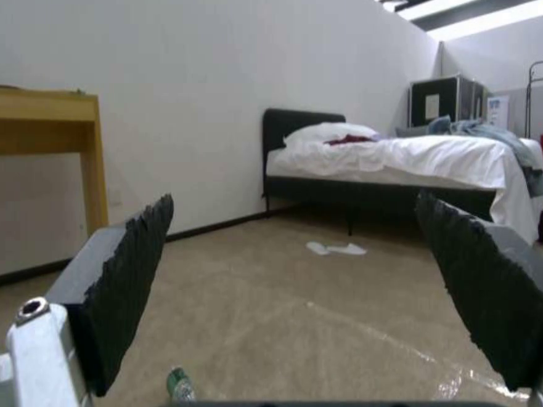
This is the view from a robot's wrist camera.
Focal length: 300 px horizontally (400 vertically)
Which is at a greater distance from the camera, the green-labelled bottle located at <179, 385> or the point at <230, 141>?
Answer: point at <230, 141>
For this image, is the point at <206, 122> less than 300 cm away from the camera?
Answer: yes
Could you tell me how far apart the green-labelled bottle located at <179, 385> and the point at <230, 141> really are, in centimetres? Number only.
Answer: 205.2
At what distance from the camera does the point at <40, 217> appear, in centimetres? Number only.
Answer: 183.5
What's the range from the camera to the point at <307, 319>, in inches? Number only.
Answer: 50.2
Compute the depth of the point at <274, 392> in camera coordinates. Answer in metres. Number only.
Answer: 0.902
